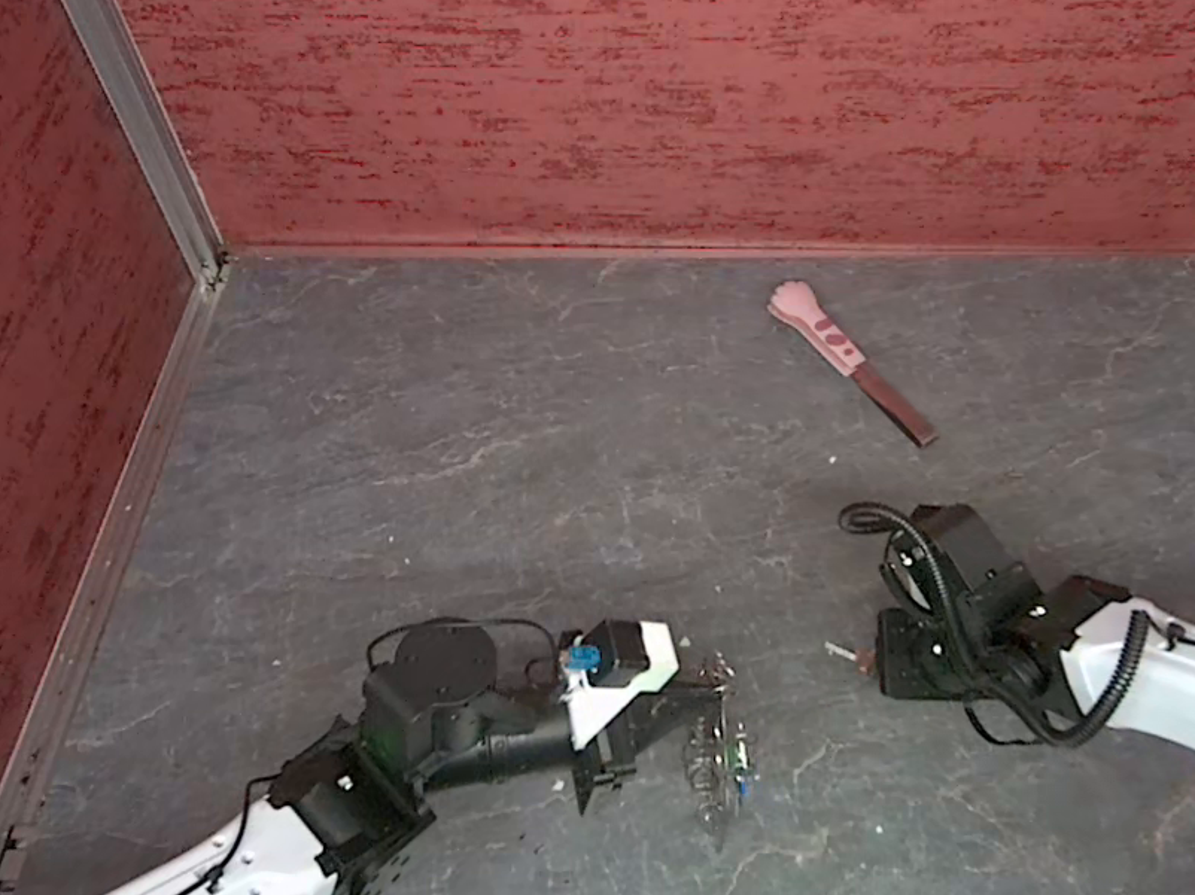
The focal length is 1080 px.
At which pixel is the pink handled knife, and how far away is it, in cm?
(793, 303), 115.5 cm
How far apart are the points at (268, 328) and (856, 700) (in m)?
0.73
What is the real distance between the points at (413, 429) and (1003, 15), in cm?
70.5
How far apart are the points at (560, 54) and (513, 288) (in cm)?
27.6
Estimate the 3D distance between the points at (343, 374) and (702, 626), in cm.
46.7
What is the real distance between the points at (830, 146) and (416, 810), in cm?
78.6
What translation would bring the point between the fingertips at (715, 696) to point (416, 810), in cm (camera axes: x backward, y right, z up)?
10.0, -17.6, -3.5
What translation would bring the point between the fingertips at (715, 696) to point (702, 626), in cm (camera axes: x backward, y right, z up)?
-22.4, -0.3, -0.9
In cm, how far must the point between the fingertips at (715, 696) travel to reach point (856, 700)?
23.0
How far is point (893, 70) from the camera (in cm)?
108.3
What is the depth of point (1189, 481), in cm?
105.3
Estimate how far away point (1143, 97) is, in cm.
111.1
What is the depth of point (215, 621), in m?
0.94
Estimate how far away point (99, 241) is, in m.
1.05
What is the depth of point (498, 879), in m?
0.82
